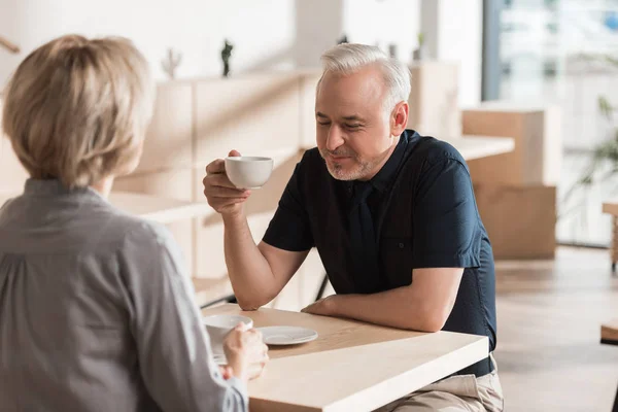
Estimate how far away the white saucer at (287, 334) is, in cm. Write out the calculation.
Edges: (262, 335), (318, 335)
Real size ≈ 11.1 cm
Apparent size = 318 − 262 = 56 px
Focal length ≈ 1460 px
Distance from the camera = focal length × real size / apparent size = 1460 × 11.1 / 56 = 289.4 cm
